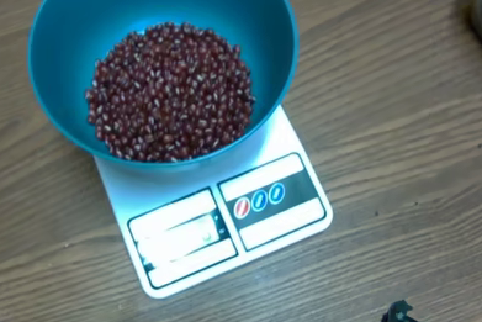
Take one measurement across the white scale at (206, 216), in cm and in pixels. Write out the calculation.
Real size ≈ 15.1 cm
Opposite edges: (121, 231), (308, 161)
Size in the image = √((308 − 121)² + (231 − 161)²) = 200 px
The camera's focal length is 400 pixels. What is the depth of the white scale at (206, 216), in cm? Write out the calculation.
Depth = focal length × real size ÷ size in the image = 400 × 15.1 ÷ 200 = 30.2 cm
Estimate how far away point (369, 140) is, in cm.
33.2
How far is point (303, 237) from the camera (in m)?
0.299
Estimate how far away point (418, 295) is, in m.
0.296
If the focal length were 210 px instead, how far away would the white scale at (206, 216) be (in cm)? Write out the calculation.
Depth = focal length × real size ÷ size in the image = 210 × 15.1 ÷ 200 = 15.9 cm
